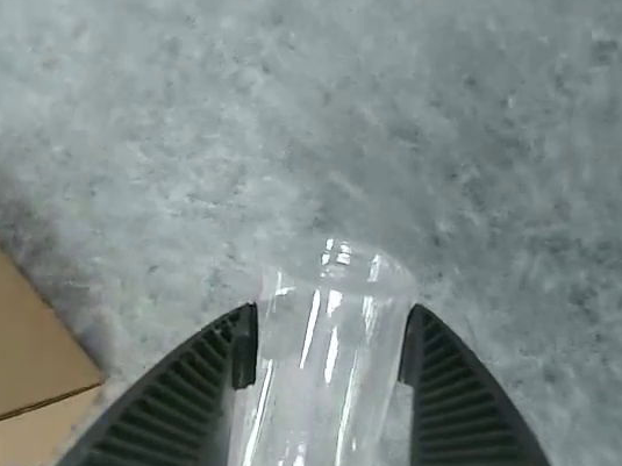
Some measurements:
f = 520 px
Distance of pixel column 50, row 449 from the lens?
219 mm
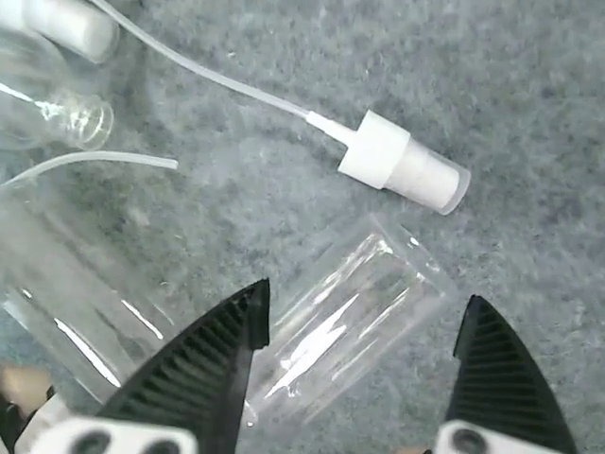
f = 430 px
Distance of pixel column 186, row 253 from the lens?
179 mm
